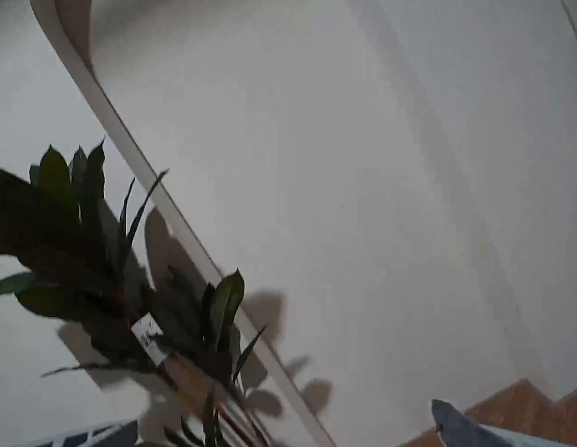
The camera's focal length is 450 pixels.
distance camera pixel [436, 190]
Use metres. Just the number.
1.66
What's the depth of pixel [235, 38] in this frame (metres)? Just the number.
1.58
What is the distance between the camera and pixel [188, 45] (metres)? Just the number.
1.58
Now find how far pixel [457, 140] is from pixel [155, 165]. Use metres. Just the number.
1.05
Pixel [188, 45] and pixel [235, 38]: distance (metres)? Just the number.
0.16
